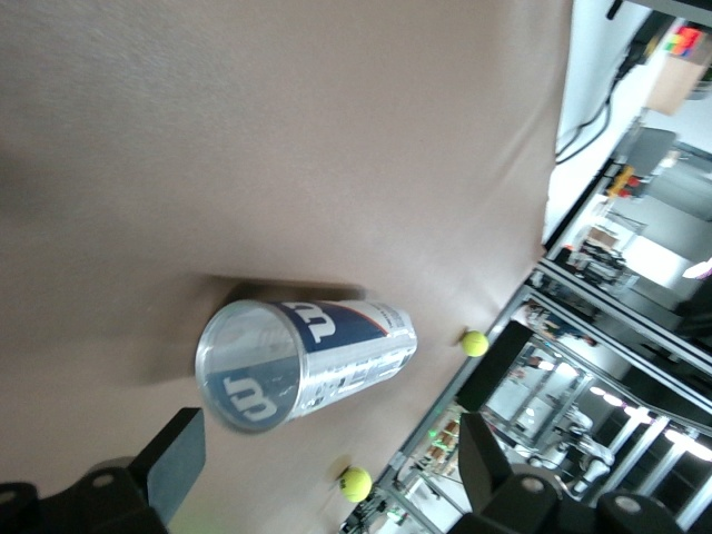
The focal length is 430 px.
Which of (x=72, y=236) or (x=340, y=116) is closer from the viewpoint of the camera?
(x=72, y=236)

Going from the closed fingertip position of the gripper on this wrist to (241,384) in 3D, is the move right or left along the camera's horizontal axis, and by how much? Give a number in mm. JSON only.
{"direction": "left", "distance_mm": 61}

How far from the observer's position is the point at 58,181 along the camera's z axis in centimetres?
14.7

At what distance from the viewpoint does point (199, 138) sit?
181mm

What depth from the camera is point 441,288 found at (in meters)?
0.657

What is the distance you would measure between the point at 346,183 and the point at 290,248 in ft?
0.189

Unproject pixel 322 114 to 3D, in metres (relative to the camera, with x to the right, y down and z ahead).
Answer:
(-0.020, -0.085, 0.232)

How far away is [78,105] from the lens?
13.9 centimetres

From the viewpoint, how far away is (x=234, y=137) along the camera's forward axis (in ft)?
0.640

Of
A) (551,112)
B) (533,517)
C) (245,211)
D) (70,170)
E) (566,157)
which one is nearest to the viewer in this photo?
(533,517)

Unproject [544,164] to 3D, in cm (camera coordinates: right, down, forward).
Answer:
(31.6, -18.4, 73.4)

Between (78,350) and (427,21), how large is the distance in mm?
260

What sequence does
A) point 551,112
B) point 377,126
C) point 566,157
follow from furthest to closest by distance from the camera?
point 566,157
point 551,112
point 377,126

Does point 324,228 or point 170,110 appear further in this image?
point 324,228

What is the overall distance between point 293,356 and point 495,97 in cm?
31.3

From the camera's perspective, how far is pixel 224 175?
20.4 centimetres

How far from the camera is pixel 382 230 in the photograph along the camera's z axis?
1.236ft

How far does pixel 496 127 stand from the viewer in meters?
0.451

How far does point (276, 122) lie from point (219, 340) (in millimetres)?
132

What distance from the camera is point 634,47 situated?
2.514 feet

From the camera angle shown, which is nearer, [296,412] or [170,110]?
[170,110]

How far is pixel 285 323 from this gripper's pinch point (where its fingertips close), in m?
0.092

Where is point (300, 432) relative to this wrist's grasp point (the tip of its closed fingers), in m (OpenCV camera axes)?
(-0.060, 0.130, 0.352)

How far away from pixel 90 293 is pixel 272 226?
0.102 meters

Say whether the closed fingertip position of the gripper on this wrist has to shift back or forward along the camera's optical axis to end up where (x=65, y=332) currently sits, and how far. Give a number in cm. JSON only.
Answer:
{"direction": "forward", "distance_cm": 1.9}

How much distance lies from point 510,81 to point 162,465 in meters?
0.426

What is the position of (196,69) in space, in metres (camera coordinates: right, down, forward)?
(-0.062, -0.077, 0.163)
